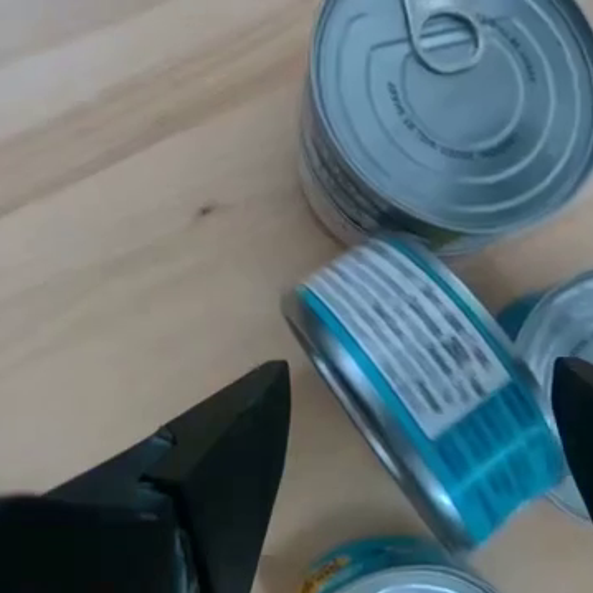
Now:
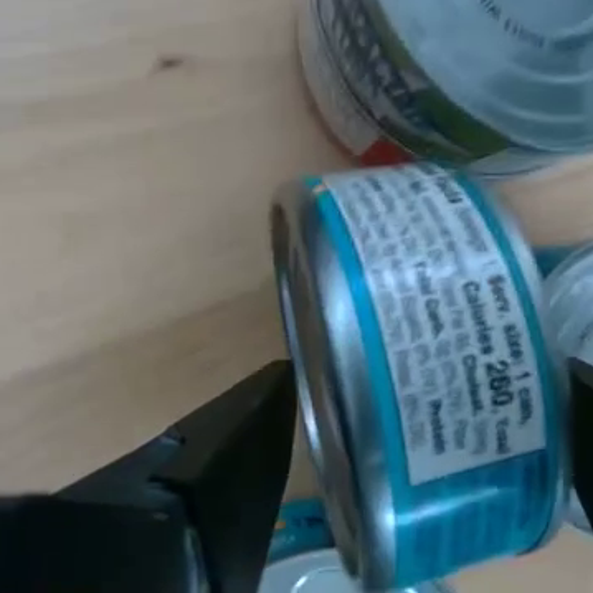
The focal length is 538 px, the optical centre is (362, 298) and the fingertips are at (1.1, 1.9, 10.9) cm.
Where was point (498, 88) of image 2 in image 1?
[449, 195]
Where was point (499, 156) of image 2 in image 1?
[459, 240]
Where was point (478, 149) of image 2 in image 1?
[442, 239]
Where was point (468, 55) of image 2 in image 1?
[421, 177]
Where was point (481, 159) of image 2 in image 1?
[445, 245]
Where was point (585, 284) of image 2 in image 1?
[560, 319]
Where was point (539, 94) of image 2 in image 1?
[479, 192]
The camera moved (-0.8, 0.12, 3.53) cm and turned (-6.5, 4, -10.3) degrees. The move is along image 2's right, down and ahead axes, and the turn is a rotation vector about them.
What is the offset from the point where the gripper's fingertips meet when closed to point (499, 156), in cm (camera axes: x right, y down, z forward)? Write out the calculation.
Same point in image 1: (459, 240)
Lens distortion: small
With the camera's turn undone = (459, 240) rotated by (6.5, -4, 10.3) degrees = (436, 194)
Parallax in x = 436 - 499 = -63 px
Pixels from centre = 436 - 362 = 74 px
Depth = (focal length * move right - pixels from centre * move ahead) / parallax = (538 * (-0.8) - 74 * 3.53) / (-63) = (-430.4 - 261.22) / (-63) = -691.62 / (-63) = 11.0 cm
Right of the camera = (x - centre x) * depth / focal length = (499 - 362) * 11.0 / 538 = 2.8 cm
Down from the camera = (y - centre y) * depth / focal length = (156 - 298) * 11.0 / 538 = -2.9 cm
From the fingertips = (right, down, depth) - fingertips = (2.8, -2.9, 11.0) - (1.1, 1.9, 10.9) = (1.7, -4.8, 0.1) cm
Between the fingers? no
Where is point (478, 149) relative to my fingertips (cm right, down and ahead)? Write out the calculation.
Same point in image 1: (442, 239)
Lens distortion: small
With the camera's turn undone = (442, 239) rotated by (6.5, -4, 10.3) degrees = (420, 189)
Parallax in x = 420 - 478 = -58 px
Pixels from centre = 420 - 362 = 58 px
Depth = (focal length * move right - pixels from centre * move ahead) / parallax = (538 * (-0.8) - 58 * 3.53) / (-58) = (-430.4 - 204.74) / (-58) = -635.14 / (-58) = 11.0 cm
Right of the camera = (x - centre x) * depth / focal length = (478 - 362) * 11.0 / 538 = 2.4 cm
Down from the camera = (y - centre y) * depth / focal length = (149 - 298) * 11.0 / 538 = -3.0 cm
From the fingertips = (right, down, depth) - fingertips = (2.4, -3.0, 11.0) - (1.1, 1.9, 10.9) = (1.3, -4.9, 0.1) cm
Between the fingers? no
